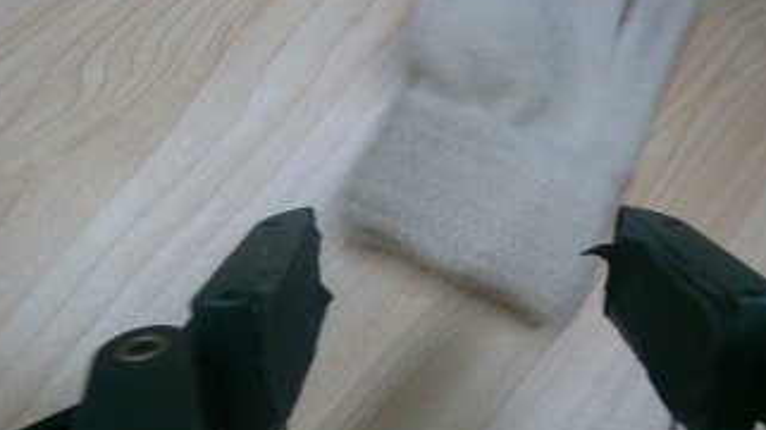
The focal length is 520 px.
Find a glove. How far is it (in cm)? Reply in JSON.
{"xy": [487, 177], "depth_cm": 16.4}
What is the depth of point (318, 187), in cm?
16.6
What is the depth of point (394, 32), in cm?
19.0
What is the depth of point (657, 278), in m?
0.09
